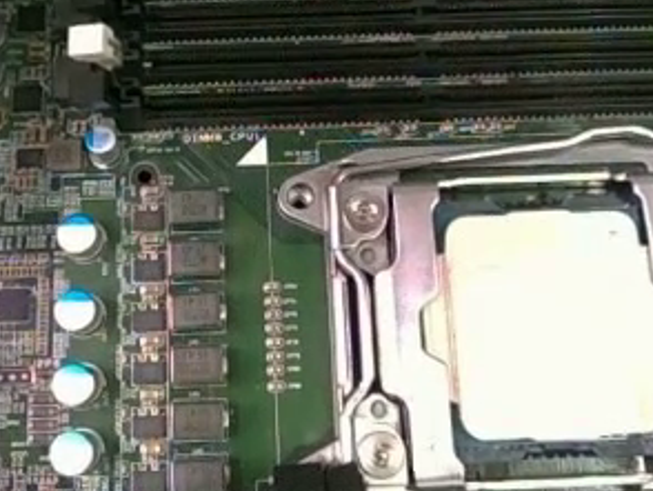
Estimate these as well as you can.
> Depth estimate for the cpu at [554, 325], please. Answer in a sentence.
It's roughly 17.4 centimeters from the lens.
> I'd like the distance from the camera to point [543, 72]. Tell me briefly.
Around 19.1 centimeters.
> How far off is point [449, 347] from whoever took this picture? Answer in a sentence.
It's about 17.3 centimeters away.
